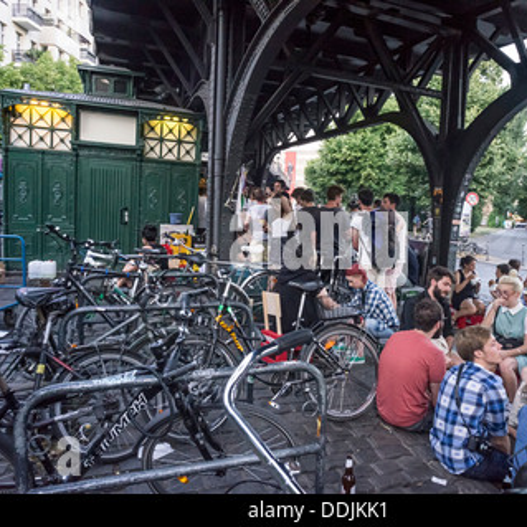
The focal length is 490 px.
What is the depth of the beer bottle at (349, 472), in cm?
271.9
